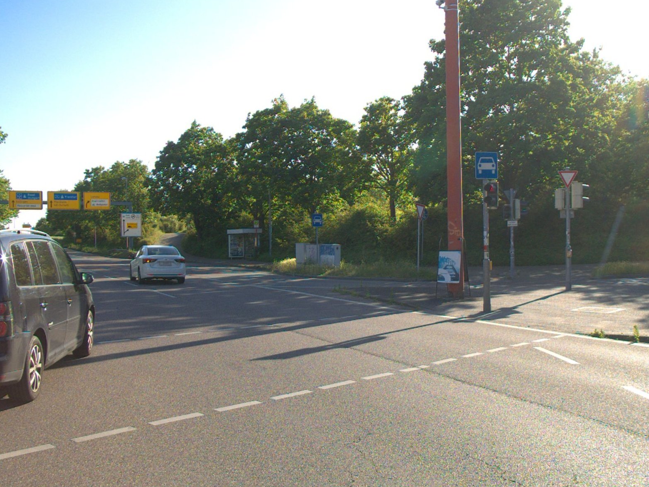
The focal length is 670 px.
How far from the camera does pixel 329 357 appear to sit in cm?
894

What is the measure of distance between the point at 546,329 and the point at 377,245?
91.1 ft

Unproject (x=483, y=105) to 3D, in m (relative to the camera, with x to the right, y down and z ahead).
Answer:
(7.35, -6.06, 31.06)

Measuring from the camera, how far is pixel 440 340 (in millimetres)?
10518

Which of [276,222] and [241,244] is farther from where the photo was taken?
[241,244]

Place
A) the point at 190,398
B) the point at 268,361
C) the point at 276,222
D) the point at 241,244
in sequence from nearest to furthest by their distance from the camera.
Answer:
the point at 190,398 < the point at 268,361 < the point at 276,222 < the point at 241,244

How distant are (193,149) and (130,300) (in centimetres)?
4593

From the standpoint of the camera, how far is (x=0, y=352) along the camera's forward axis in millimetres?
5545

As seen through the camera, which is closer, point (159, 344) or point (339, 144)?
point (159, 344)

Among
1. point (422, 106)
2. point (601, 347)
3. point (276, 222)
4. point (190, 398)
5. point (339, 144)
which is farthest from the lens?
point (276, 222)

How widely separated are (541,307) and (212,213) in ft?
174

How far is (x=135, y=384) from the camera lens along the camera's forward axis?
286 inches

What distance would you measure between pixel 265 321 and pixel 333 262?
18959mm

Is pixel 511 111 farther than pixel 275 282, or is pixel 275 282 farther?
pixel 511 111

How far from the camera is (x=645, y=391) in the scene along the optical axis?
6835 millimetres

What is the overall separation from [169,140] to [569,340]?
6021 cm

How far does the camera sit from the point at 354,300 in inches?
698

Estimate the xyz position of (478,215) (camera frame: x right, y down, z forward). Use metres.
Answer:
(8.64, -1.52, 37.86)

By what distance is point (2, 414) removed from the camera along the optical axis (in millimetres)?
5697

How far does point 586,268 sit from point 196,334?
22919 millimetres

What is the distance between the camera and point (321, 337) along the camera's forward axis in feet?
35.8

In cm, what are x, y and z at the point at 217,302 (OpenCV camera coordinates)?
(-274, 146, 1720)

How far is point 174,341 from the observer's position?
1050 centimetres
